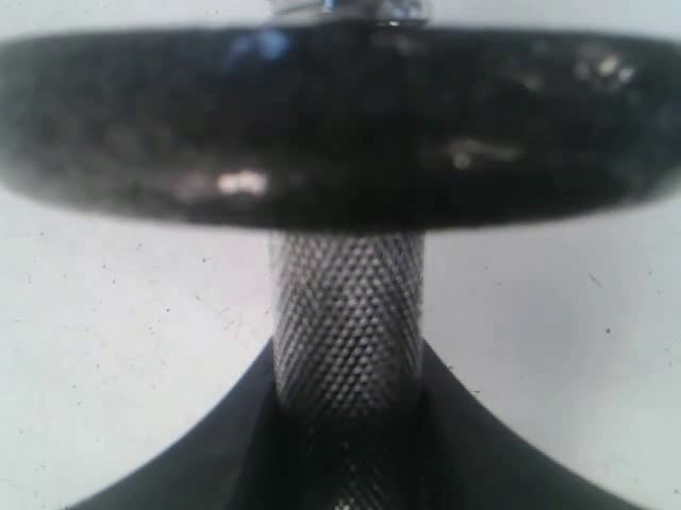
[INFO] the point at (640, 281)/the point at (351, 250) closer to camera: the point at (351, 250)
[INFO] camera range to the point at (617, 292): 16.1 centimeters
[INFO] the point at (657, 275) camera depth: 16.0 centimeters
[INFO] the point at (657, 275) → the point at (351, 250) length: 12.3 centimeters
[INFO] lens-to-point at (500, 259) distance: 16.7 centimeters
